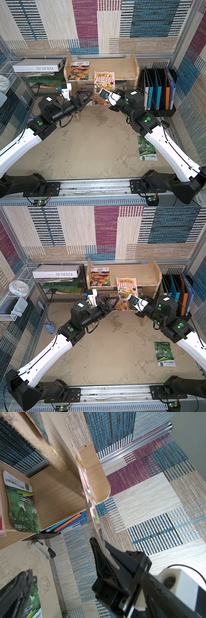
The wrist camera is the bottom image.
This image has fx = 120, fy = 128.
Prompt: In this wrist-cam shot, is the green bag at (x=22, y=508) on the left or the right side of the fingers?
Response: The green bag at (x=22, y=508)? left.

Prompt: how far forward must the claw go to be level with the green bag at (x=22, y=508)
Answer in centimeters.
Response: Looks like 25.1cm.

